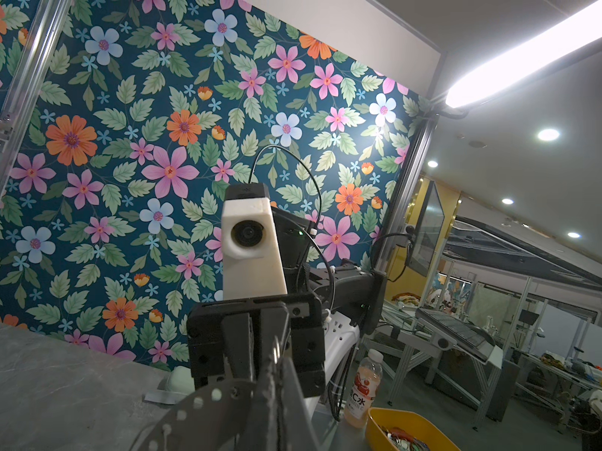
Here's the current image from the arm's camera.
- farther from camera (the surface at column 377, row 29 vs the surface at column 113, row 111): the surface at column 377, row 29
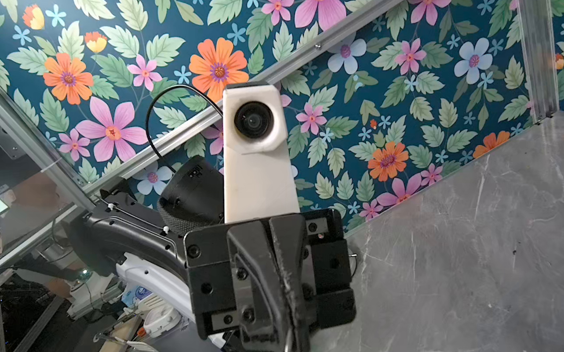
- farther from camera (the surface at column 254, row 19 vs the surface at column 133, row 220): the surface at column 254, row 19
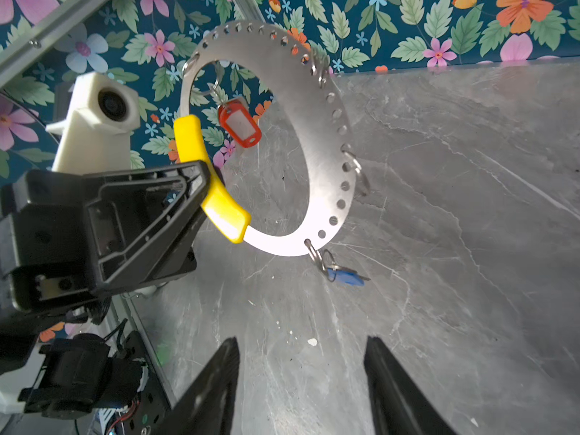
- farther from camera (the surface at column 468, row 348 vs the surface at column 393, row 372): the surface at column 468, row 348
